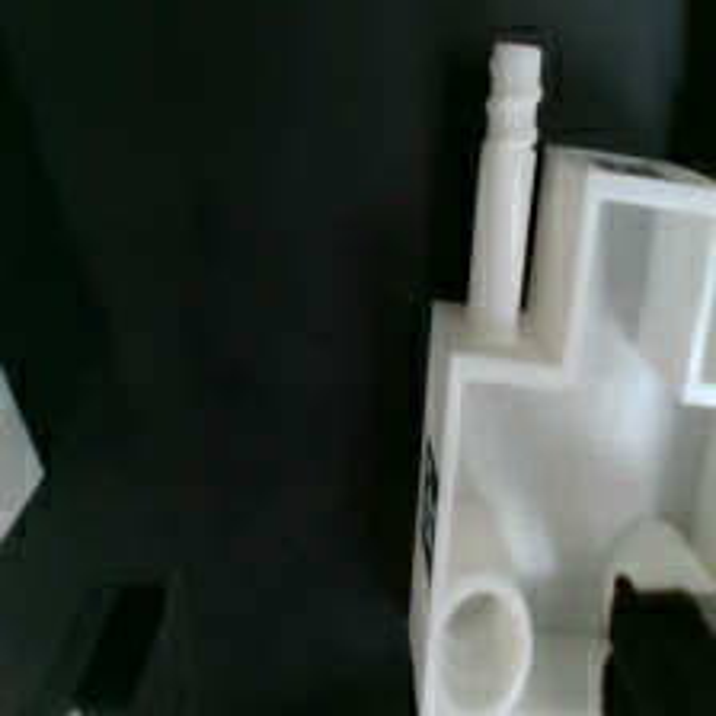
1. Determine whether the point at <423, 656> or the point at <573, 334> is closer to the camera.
the point at <573, 334>
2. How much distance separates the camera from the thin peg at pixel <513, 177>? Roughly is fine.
approx. 5 inches
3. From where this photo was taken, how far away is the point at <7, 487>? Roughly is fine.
approx. 6 inches
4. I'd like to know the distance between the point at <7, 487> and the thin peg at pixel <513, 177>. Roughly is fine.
approx. 6 inches
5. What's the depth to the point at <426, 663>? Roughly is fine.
approx. 6 inches
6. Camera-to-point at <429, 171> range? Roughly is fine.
approx. 6 inches
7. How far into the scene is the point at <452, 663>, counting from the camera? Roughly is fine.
approx. 7 inches
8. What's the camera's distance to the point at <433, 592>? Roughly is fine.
approx. 6 inches
